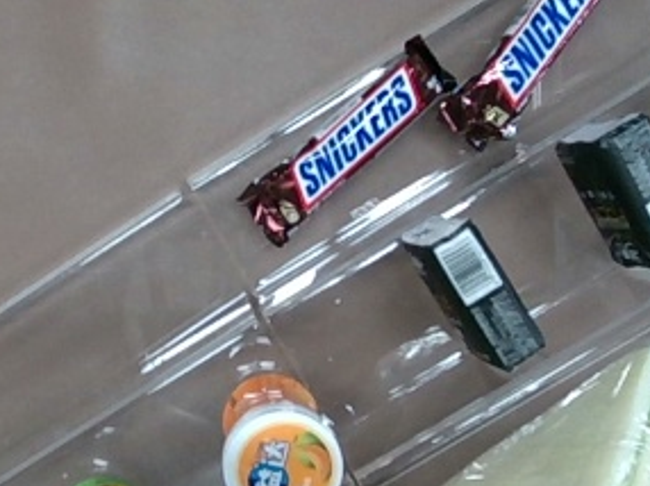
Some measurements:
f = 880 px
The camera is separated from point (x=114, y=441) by 0.555m.
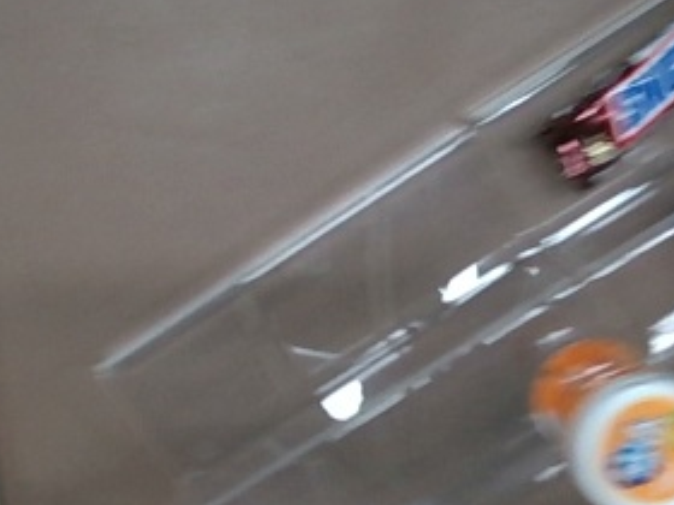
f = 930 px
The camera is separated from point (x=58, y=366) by 0.516m.
